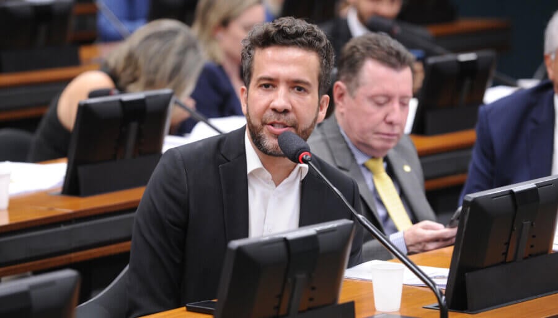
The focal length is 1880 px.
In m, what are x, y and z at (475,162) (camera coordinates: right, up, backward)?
(0.63, -0.01, -6.00)

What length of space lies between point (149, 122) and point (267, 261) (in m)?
2.91

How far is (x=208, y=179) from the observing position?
412cm

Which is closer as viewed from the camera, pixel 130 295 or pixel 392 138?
pixel 130 295

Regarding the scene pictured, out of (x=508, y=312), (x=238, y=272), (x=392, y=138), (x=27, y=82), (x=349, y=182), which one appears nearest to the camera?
(x=238, y=272)

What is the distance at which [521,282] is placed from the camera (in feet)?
12.6

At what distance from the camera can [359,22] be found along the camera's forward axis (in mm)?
9664

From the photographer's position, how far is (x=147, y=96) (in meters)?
5.85

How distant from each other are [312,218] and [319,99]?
0.88ft

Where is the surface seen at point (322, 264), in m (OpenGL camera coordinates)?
(0.07, -0.18, -3.20)

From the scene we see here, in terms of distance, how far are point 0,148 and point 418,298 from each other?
9.83 feet

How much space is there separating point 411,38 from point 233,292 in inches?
279

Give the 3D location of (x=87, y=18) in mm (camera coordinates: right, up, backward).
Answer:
(-1291, 948, -12680)

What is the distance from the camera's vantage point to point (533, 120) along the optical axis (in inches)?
234

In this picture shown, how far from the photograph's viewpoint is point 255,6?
28.7 feet

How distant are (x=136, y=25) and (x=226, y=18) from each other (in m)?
3.63

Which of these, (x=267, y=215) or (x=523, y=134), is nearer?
(x=267, y=215)

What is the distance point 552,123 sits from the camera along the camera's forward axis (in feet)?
19.3

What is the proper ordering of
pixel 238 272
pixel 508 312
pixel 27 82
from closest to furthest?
pixel 238 272, pixel 508 312, pixel 27 82

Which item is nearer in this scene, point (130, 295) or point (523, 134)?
point (130, 295)

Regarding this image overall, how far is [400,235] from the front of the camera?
5145mm

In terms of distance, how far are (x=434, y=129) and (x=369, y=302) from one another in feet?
12.9

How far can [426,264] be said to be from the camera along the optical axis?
4.40 meters
